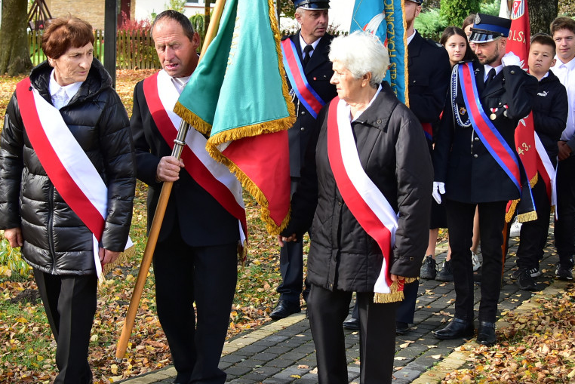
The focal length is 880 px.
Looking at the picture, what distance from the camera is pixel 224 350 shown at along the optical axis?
20.6ft

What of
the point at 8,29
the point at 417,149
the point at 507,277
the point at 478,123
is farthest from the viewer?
the point at 8,29

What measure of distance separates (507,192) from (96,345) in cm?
316

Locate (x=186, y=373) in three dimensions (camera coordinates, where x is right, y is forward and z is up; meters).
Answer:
(-0.60, 5.18, -1.07)

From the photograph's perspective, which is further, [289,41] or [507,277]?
[507,277]

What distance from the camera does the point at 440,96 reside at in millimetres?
6513

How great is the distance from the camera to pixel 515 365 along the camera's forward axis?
19.5ft

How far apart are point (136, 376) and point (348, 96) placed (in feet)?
7.72

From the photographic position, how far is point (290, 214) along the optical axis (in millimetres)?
5074

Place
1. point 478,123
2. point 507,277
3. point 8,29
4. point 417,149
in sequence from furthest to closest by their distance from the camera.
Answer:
point 8,29, point 507,277, point 478,123, point 417,149

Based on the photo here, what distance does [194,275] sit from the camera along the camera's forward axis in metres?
5.07

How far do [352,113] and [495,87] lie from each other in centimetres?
211

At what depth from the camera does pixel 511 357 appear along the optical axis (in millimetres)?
6141

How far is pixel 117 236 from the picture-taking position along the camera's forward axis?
4.72 meters

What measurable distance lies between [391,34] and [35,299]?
368 centimetres

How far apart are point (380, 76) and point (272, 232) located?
1116 mm

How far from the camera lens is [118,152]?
15.5 ft

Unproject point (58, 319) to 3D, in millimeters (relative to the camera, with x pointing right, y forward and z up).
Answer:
(-1286, 4968, -716)

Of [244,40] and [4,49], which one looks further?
[4,49]

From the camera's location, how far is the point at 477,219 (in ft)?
27.8

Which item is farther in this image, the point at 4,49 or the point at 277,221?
the point at 4,49

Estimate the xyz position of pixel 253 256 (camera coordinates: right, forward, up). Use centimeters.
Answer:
(-36, 925, -68)

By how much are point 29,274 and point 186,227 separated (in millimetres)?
3480
